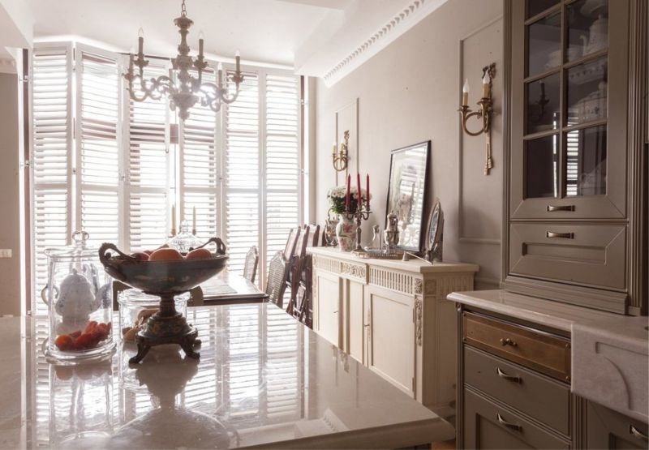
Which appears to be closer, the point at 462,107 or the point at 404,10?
the point at 462,107

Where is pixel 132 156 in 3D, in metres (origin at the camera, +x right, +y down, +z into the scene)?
(-1.98, -0.70, 4.83)

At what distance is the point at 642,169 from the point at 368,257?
1947 mm

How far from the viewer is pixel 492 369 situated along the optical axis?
1743 mm

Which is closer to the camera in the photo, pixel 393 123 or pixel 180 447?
pixel 180 447

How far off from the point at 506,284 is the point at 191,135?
3.94 meters

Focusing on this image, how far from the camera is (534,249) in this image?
1.81 metres

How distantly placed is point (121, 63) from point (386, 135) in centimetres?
299

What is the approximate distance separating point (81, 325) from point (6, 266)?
4.00 meters

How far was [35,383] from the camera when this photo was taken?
100 cm

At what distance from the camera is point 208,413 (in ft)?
2.80

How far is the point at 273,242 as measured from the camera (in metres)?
5.36

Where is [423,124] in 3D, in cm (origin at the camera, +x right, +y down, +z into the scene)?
(67, -68, 314)

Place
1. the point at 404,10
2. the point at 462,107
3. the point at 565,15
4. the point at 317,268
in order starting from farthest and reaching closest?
the point at 317,268 > the point at 404,10 > the point at 462,107 > the point at 565,15

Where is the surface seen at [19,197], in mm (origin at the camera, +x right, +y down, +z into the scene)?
(-2883, -260, 4410)

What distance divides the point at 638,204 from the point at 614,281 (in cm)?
25

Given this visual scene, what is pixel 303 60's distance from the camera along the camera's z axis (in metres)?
4.62

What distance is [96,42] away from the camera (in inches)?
185

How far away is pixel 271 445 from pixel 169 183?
4592mm

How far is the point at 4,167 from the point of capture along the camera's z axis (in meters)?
4.38

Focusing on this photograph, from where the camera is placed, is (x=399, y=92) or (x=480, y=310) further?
(x=399, y=92)

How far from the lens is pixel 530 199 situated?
1.81m

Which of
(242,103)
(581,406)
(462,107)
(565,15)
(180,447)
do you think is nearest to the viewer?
(180,447)
